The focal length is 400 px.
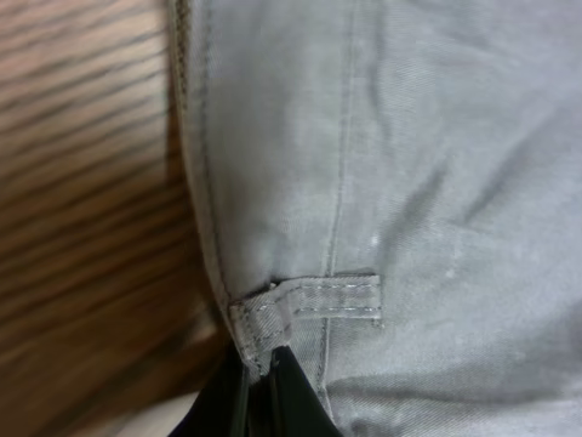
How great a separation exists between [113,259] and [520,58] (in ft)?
0.406

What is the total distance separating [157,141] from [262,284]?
0.140ft

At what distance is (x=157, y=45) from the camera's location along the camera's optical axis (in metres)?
0.086

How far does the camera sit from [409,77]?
106 mm

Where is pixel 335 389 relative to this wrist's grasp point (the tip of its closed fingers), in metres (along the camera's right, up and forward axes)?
(0.020, -0.012, 0.013)

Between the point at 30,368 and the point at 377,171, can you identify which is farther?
the point at 377,171

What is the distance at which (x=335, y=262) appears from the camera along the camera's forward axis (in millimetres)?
104

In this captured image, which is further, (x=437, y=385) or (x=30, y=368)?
(x=437, y=385)

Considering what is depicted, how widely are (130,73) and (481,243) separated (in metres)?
0.105

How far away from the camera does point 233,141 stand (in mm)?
93

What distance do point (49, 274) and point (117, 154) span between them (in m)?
0.030

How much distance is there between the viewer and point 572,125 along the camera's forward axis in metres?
0.127

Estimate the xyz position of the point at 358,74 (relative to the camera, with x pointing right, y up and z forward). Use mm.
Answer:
(17, 36, 101)

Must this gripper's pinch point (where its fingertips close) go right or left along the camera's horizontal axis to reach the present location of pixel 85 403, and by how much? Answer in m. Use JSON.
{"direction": "left", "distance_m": 0.040}

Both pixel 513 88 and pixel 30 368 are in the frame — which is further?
pixel 513 88

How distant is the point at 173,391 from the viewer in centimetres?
9.4

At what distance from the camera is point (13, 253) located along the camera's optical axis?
8.0 cm

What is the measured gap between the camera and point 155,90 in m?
0.086

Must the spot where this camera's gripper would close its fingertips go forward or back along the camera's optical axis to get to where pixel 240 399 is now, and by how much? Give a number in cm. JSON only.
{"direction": "back", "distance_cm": 2.8}

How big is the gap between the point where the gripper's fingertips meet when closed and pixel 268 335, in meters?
0.006

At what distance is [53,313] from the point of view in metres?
0.084

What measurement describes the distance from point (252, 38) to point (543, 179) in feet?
0.318

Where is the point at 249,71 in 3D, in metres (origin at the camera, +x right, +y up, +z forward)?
(-0.010, 0.035, 0.092)

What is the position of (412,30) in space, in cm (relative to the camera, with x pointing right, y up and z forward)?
(3.2, 4.9, 10.5)
